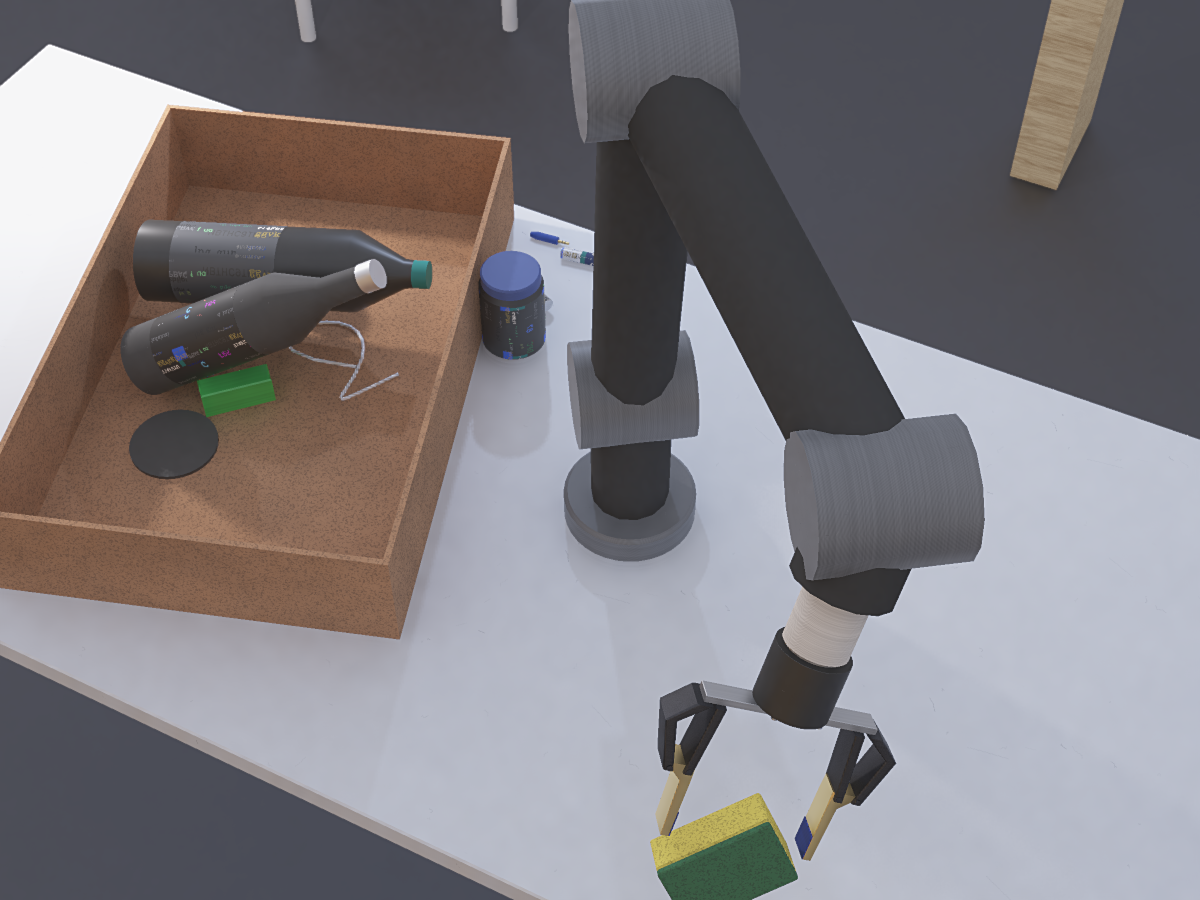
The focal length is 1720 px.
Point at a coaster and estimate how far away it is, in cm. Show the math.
Location: (173, 444)
Opposite edges: (129, 444), (218, 444)
Size in the image = 218 - 129 = 89 px
Real size ~ 9.3 cm
Distance from the camera = focal length * real size / size in the image = 1720 * 9.3 / 89 = 179.7 cm
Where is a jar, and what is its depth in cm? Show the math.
Location: (512, 305)
Opposite edges: (508, 251), (516, 358)
Size in the image = sqrt((516 - 508)**2 + (358 - 251)**2) = 107 px
Real size ~ 11.8 cm
Distance from the camera = focal length * real size / size in the image = 1720 * 11.8 / 107 = 189.7 cm
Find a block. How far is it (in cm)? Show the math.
Location: (236, 390)
Opposite edges: (202, 398), (271, 381)
Size in the image = sqrt((271 - 202)**2 + (398 - 381)**2) = 71 px
Real size ~ 7.3 cm
Distance from the camera = focal length * real size / size in the image = 1720 * 7.3 / 71 = 176.8 cm
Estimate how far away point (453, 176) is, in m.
1.98
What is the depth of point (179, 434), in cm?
179.7
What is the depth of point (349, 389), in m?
1.84
